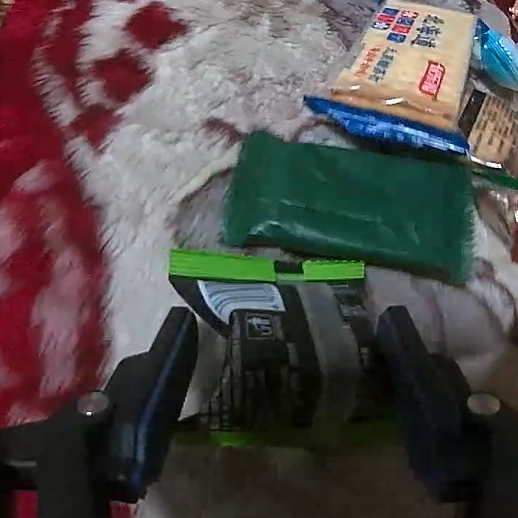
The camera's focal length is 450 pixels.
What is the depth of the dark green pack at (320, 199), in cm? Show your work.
True span ≈ 9.4 cm
Opposite edges: (231, 184), (472, 225)
Span in the image = sqrt((472 - 231)^2 + (225 - 184)^2) = 244 px
Distance = focal length * true span / span in the image = 450 * 9.4 / 244 = 17.3 cm
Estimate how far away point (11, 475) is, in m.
0.061
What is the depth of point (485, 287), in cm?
16.7
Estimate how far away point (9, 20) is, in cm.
19.1
